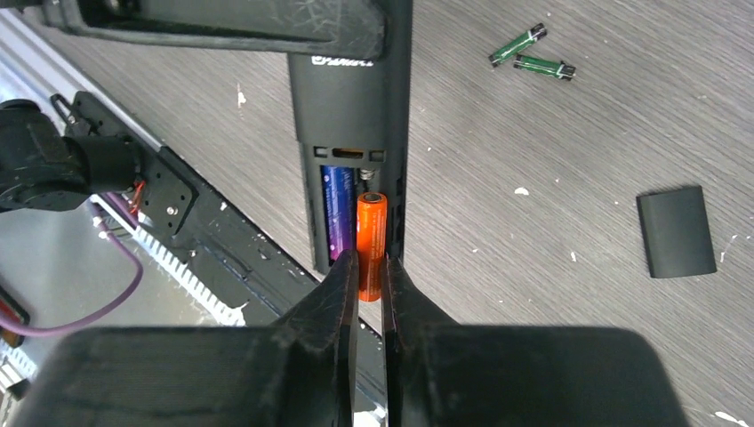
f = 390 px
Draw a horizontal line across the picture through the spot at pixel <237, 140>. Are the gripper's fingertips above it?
No
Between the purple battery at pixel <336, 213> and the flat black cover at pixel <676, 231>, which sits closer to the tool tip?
The purple battery
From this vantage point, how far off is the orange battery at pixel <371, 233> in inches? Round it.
5 inches
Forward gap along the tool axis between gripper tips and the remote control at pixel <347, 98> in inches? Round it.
1 inch
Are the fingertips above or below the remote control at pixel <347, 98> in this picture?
Below
